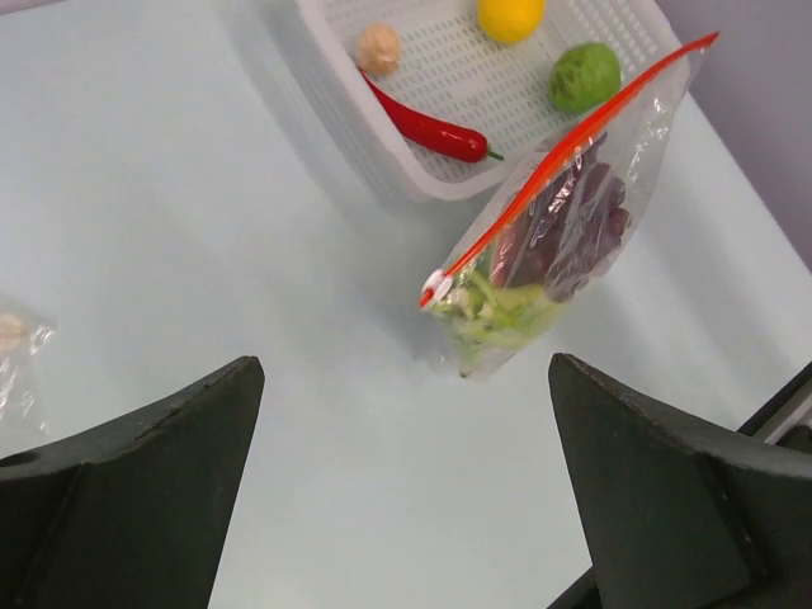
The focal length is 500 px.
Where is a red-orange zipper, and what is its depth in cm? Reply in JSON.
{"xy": [579, 138], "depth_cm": 29.7}
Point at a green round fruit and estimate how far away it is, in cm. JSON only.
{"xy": [585, 79], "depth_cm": 49.8}
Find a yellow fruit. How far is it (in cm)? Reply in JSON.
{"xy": [509, 22], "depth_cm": 51.0}
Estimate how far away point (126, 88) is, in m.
0.425
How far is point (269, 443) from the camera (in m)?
0.398
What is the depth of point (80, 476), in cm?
6.9
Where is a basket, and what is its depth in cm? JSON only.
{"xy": [458, 76], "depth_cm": 52.3}
